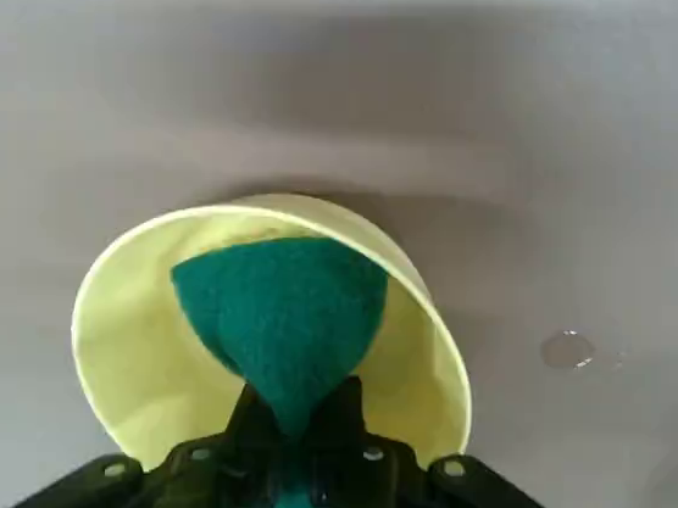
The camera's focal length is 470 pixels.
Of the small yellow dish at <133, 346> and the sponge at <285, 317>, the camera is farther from the small yellow dish.
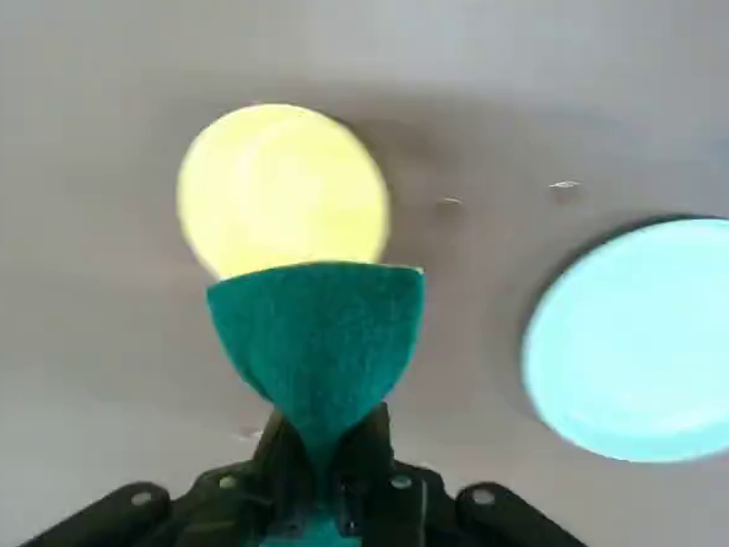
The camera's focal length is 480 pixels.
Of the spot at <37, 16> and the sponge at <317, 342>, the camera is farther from the spot at <37, 16>.
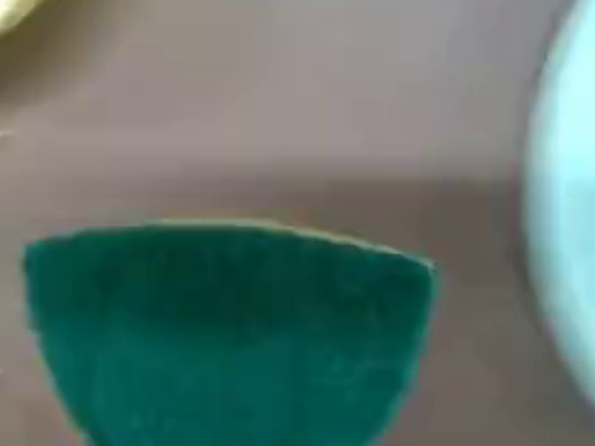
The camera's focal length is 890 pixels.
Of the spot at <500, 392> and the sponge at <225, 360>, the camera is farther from the spot at <500, 392>.
